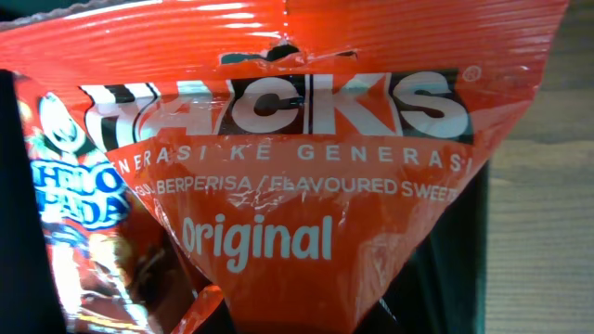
Pixel column 103, row 305 is how far from the camera? No need to be exact.

approx. 14 centimetres

What's the extra depth of pixel column 144, row 237 beyond pixel column 329, row 85? No need to be exact.

approx. 2 centimetres

Compare the depth of pixel column 98, row 98 and pixel column 518, row 174; which is closer to the camera?

pixel column 98, row 98

Q: distance between pixel column 329, row 85 and pixel column 103, row 305? No need to be exact.

approx. 14 centimetres

How far off is pixel column 339, row 291 from whoever took this picture? No need to be exact.

approx. 6 centimetres

Between pixel column 98, row 98 and pixel column 85, row 185, what's the distance? No need to be exact.

approx. 4 centimetres

